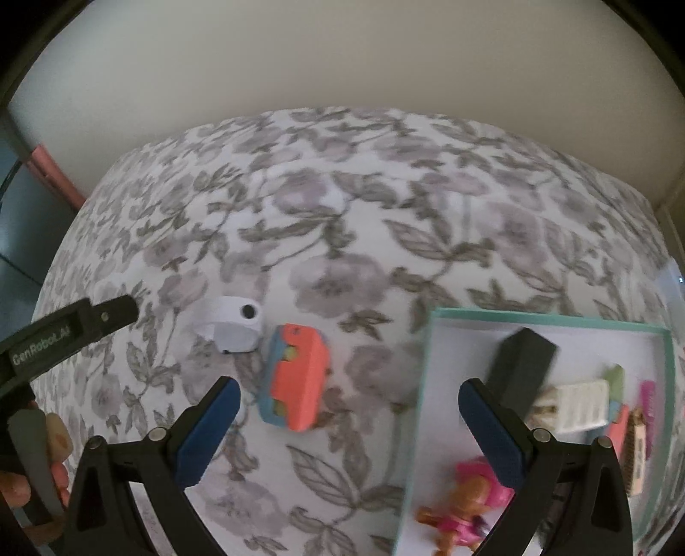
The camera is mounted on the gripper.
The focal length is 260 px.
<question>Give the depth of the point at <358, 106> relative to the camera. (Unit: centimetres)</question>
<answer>About 30.3 centimetres.</answer>
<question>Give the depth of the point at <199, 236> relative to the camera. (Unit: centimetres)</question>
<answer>About 24.0 centimetres.</answer>
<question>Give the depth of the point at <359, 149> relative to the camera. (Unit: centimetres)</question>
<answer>About 25.9 centimetres.</answer>
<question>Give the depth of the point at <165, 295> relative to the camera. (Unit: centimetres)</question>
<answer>About 22.1 centimetres.</answer>
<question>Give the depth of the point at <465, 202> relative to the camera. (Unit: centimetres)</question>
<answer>About 20.2 centimetres.</answer>
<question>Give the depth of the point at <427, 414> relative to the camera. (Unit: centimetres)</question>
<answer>About 15.3 centimetres.</answer>
